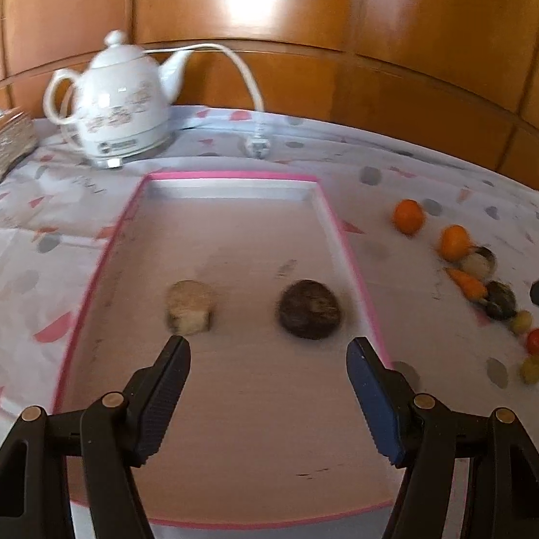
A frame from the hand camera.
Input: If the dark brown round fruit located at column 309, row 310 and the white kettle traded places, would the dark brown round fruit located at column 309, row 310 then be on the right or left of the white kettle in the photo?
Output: left
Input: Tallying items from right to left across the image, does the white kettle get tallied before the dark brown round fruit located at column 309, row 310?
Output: no
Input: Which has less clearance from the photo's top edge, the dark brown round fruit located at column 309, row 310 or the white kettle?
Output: the white kettle
